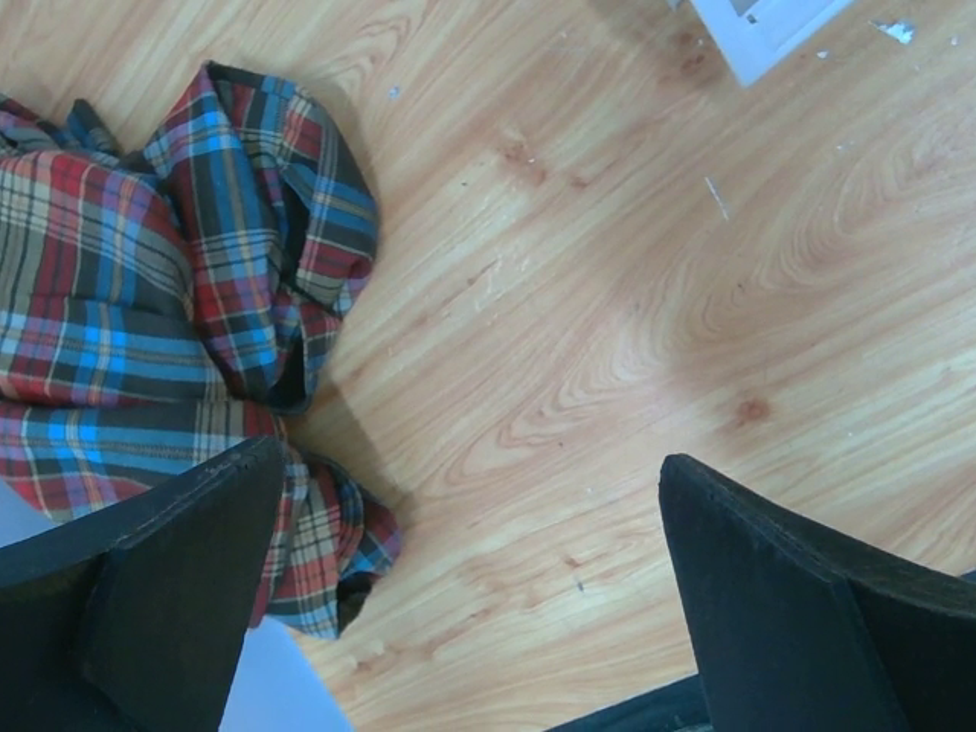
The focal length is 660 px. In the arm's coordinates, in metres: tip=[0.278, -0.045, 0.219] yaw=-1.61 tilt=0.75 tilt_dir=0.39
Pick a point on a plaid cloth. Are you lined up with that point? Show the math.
Plaid cloth: pixel (148, 275)
Going straight down, the gripper lands at: (619, 334)
Gap right in the image ≈ -0.208 m
Gap up in the image ≈ 0.028 m
Image right, in the arm's axes = (cos(yaw), sin(yaw)) = (cos(-1.61), sin(-1.61)) = (-0.039, -0.999)
Image up, in the arm's axes = (-sin(yaw), cos(yaw)) = (0.999, -0.039)
Move = gap right × image right + gap up × image up = -0.208 × (-0.039, -0.999) + 0.028 × (0.999, -0.039) = (0.036, 0.207) m
Goal = tip + move = (0.278, -0.045) + (0.036, 0.207) = (0.314, 0.162) m
Distance to move = √(0.036² + 0.207²) = 0.210 m
Lined up (within 0.02 m)? 0.210 ≥ 0.02, so no
